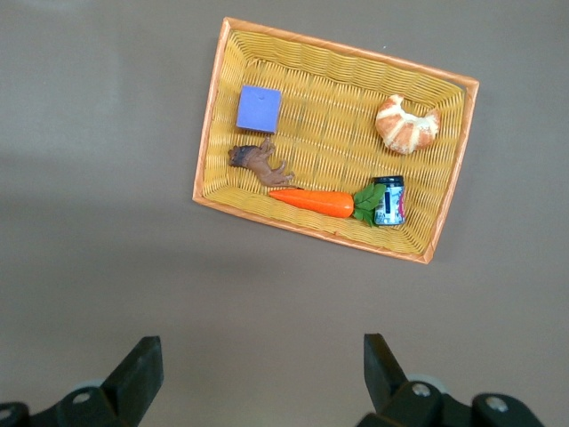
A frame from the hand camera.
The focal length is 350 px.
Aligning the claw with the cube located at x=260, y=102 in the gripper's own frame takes 26mm left and 186mm up.
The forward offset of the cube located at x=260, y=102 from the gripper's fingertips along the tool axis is 381mm.
